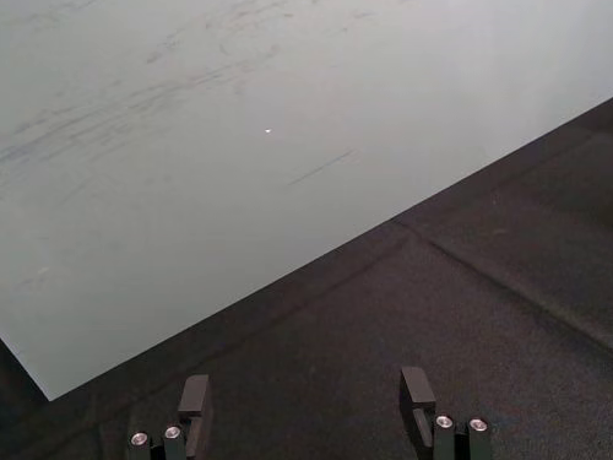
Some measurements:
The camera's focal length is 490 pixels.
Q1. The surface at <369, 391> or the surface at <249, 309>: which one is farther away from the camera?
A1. The surface at <249, 309>

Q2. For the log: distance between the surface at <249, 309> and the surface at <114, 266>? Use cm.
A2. 23.5 cm

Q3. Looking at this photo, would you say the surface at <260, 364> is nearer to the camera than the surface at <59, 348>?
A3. Yes

